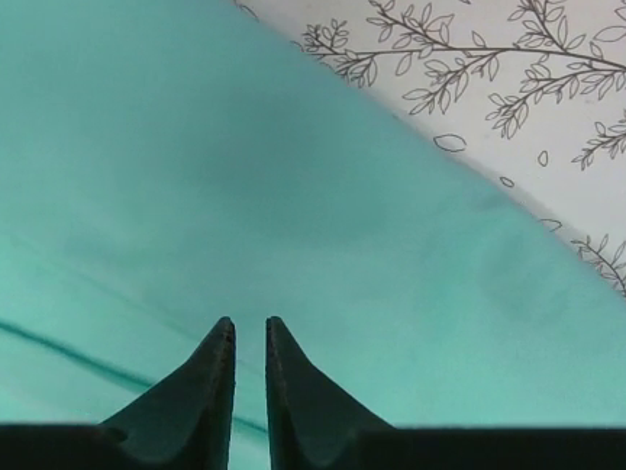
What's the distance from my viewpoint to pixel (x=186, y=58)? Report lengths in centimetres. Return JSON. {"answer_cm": 17.8}
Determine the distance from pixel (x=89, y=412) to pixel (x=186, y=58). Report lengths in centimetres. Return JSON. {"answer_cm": 13.4}
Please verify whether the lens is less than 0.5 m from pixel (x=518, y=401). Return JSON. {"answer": true}
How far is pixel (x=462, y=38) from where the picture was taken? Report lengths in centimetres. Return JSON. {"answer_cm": 17.6}
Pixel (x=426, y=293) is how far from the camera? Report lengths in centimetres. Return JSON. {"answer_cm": 20.7}
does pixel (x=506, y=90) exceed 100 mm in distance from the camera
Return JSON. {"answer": true}
